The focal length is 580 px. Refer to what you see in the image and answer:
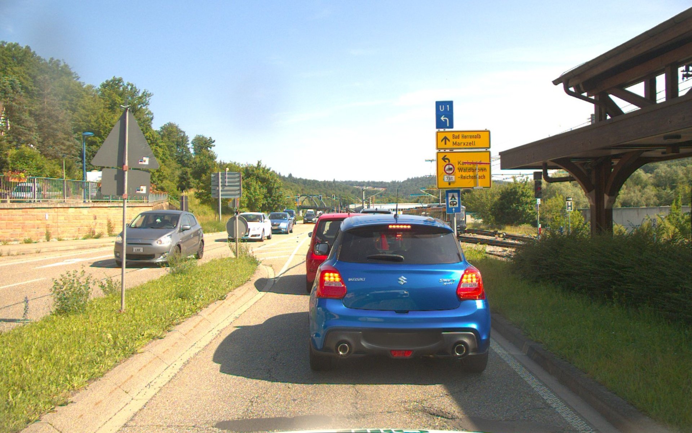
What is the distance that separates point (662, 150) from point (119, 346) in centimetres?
1052

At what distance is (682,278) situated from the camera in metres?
6.76

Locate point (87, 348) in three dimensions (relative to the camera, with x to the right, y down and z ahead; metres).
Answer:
(-2.52, 1.23, 5.56)

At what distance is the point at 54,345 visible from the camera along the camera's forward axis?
5.69 metres

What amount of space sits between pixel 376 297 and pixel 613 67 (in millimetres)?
8683

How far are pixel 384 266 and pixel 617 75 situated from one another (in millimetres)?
9865

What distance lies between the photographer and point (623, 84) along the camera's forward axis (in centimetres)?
1219

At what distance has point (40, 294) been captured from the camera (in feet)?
34.4

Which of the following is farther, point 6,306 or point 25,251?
point 25,251

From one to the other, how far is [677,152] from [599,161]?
7.51 ft

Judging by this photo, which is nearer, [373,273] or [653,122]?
[373,273]

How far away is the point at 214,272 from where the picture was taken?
476 inches

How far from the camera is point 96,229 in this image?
94.9 ft

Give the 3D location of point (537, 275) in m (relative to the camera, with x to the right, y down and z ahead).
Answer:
(3.57, 1.15, 11.13)

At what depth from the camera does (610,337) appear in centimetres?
624

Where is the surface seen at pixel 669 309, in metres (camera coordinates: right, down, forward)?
(4.00, 1.15, 7.32)

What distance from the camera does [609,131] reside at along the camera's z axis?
32.1 feet

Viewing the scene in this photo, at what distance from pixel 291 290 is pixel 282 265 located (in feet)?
16.6

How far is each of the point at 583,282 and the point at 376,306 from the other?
575cm

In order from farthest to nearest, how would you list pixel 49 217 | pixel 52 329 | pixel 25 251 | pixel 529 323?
1. pixel 49 217
2. pixel 25 251
3. pixel 529 323
4. pixel 52 329

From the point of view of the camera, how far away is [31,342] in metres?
5.77

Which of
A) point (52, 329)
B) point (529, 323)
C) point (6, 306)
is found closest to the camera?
point (52, 329)
